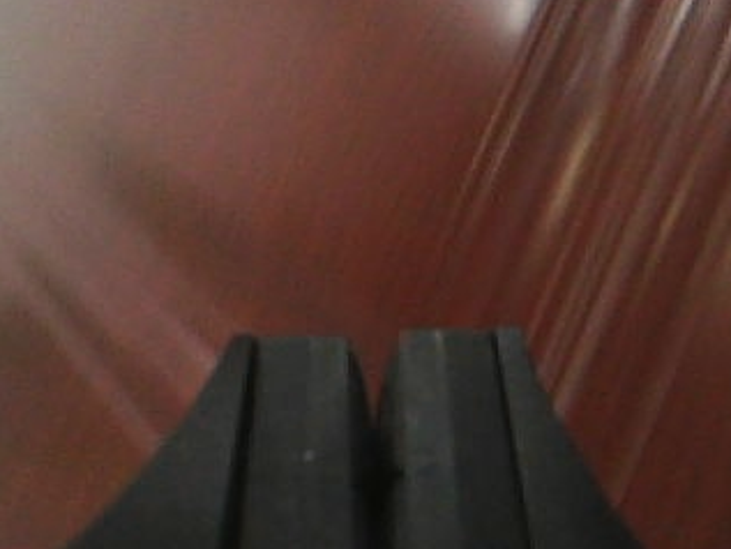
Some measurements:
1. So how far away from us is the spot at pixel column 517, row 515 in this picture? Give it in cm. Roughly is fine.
Around 8 cm.
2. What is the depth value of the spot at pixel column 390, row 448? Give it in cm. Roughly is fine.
9 cm from the camera.
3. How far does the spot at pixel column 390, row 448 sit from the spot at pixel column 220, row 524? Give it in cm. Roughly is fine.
Estimated: 2 cm.
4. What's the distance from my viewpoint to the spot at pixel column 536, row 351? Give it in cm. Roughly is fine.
Depth: 16 cm.
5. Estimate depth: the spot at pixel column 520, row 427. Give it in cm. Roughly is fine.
The spot at pixel column 520, row 427 sits about 9 cm away.
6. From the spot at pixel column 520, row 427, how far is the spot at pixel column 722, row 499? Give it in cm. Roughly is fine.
Around 7 cm, point to point.
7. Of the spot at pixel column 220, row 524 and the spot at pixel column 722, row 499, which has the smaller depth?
Closer: the spot at pixel column 220, row 524
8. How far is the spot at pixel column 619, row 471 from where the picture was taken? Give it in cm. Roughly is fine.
The depth is 16 cm.
